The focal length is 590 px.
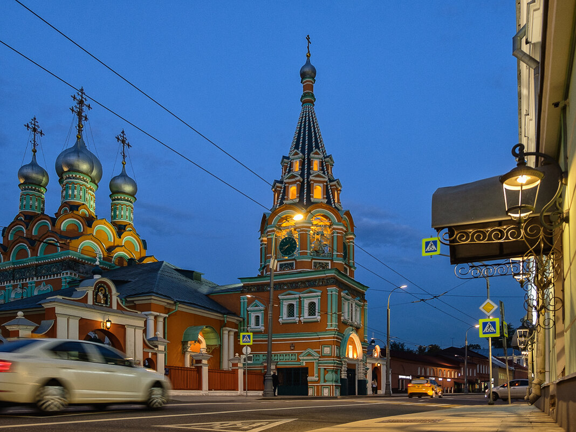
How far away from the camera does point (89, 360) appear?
10.5m

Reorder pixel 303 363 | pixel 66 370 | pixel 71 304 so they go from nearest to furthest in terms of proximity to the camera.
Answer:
pixel 66 370 < pixel 71 304 < pixel 303 363

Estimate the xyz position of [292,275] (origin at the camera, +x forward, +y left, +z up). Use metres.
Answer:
(42.50, -0.29, -4.28)

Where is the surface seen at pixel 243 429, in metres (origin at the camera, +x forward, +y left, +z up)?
(8.47, 0.64, -3.07)

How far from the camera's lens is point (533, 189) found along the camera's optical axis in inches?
286

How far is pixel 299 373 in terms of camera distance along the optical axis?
133 feet

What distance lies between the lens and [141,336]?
1171 inches

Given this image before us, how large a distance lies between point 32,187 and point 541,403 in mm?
52208

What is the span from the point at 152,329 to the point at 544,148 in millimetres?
31683

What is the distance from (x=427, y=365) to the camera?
233 feet

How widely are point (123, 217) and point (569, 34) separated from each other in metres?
56.3

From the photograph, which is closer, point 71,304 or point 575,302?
point 575,302

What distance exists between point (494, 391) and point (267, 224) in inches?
789

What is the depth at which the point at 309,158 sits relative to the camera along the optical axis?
155 ft

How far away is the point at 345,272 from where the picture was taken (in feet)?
149

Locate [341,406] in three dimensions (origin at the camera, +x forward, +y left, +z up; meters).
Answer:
(16.59, -1.50, -5.37)

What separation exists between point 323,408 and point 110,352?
6.19 metres

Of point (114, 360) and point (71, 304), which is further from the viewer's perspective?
point (71, 304)

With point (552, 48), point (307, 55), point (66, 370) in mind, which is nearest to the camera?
point (552, 48)

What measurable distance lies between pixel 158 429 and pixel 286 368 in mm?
34258

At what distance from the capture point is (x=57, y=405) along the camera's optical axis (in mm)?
9609

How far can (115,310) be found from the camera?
28516mm

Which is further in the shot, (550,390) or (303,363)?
(303,363)
